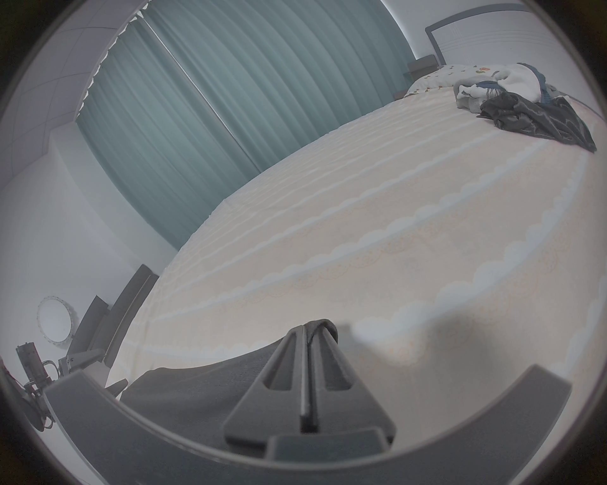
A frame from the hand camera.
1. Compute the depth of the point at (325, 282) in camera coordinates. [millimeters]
Approximately 135 millimeters.
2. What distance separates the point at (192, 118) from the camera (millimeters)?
Looks like 1030 millimeters.
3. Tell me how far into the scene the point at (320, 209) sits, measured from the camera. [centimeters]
I'd say 23 centimeters.
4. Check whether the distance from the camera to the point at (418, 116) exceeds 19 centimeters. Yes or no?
Yes.
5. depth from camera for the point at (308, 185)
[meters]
0.33 meters from the camera.
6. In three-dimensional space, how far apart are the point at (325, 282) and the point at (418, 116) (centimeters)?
The distance is about 53 centimeters.
